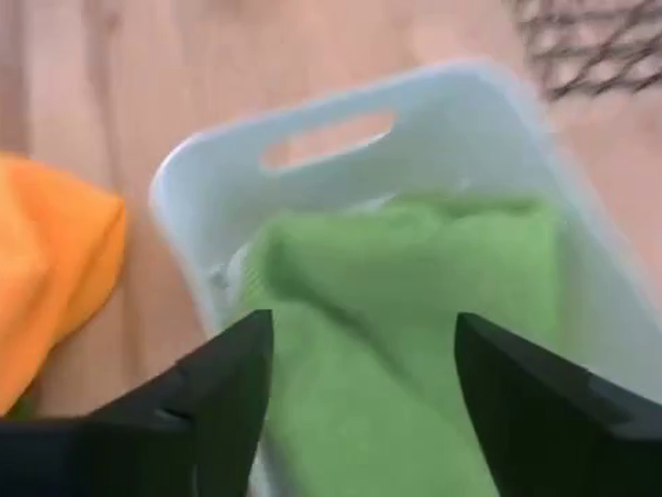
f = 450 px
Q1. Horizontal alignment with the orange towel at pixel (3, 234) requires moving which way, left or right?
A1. Left.

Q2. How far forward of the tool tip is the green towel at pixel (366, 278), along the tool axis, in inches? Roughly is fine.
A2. About 2 inches.

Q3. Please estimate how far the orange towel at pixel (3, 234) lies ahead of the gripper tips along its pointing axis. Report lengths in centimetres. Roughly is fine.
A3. About 6 centimetres.

